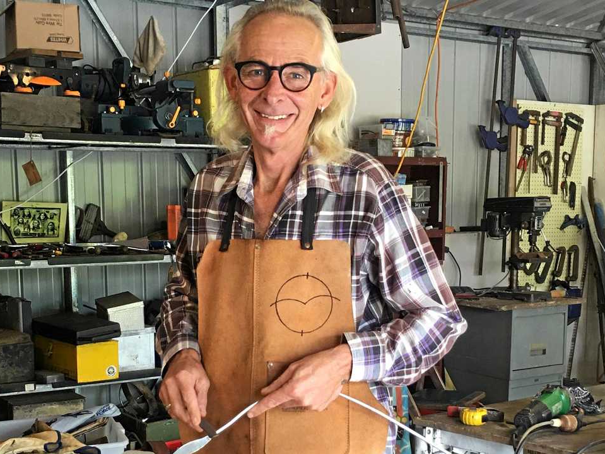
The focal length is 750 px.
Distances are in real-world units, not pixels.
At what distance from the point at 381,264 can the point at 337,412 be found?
27 centimetres

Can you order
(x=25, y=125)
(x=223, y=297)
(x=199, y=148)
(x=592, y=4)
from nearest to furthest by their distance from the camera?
(x=223, y=297) < (x=25, y=125) < (x=199, y=148) < (x=592, y=4)

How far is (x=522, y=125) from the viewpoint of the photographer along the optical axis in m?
5.65

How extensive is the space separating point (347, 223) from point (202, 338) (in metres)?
0.35

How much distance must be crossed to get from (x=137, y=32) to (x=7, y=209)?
4.02 feet

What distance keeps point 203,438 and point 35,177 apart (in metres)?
2.86

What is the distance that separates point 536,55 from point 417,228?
5.13 metres

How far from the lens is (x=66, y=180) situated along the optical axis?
13.2ft

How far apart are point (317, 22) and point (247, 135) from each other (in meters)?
0.34

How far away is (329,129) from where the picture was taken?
4.84 ft

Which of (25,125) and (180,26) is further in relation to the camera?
(180,26)

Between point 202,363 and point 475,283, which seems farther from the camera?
point 475,283

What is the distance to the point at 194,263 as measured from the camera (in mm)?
1521

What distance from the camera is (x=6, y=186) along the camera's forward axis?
3872mm

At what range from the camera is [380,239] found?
4.46 ft

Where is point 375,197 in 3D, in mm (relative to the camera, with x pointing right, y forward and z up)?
(133, 1370, 54)

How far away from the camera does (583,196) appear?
6.19 metres

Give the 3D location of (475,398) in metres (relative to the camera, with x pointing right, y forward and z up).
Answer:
(0.71, 3.11, -0.71)

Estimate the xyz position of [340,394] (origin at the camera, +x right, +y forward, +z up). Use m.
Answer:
(0.07, 1.31, -0.29)

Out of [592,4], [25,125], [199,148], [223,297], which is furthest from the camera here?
[592,4]

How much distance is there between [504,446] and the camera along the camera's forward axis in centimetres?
198

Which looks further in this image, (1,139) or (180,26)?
(180,26)

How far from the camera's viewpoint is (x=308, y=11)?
4.65ft
